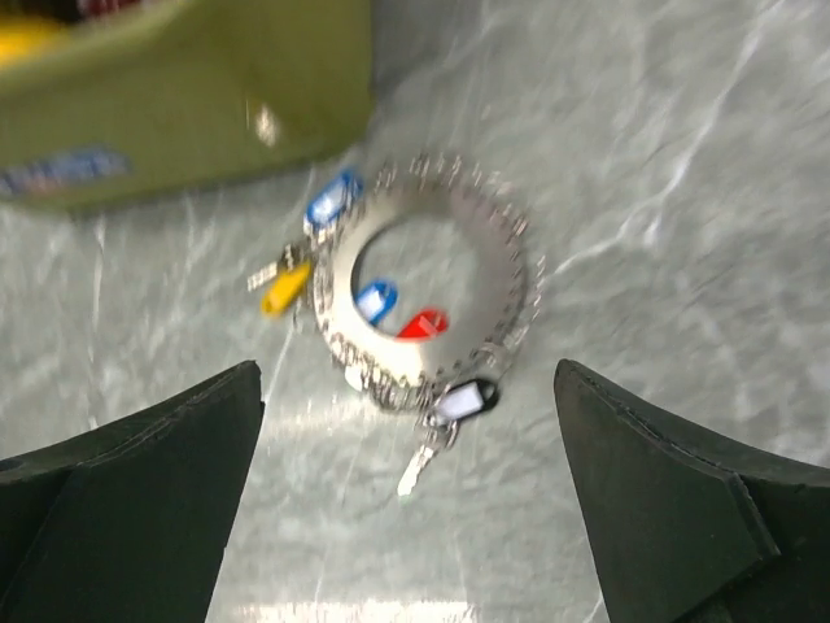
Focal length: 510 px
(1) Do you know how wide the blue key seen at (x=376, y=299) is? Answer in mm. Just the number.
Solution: 27
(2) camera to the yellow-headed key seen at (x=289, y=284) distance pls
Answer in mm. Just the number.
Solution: 356
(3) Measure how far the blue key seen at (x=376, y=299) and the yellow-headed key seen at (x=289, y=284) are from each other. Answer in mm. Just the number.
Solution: 66
